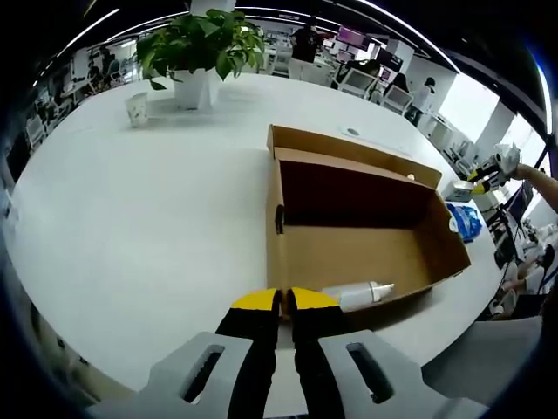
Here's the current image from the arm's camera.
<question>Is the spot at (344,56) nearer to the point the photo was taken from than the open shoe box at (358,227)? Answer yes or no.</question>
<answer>no</answer>
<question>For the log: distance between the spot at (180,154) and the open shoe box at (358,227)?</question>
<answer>344mm</answer>
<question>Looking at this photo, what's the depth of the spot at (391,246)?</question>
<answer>263mm</answer>
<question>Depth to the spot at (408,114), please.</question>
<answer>2601mm</answer>
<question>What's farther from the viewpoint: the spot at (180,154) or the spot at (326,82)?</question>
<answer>the spot at (326,82)</answer>
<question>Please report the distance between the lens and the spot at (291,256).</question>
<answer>224mm</answer>
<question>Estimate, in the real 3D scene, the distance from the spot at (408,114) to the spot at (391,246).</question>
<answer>3676mm</answer>
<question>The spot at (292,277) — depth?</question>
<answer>207mm</answer>
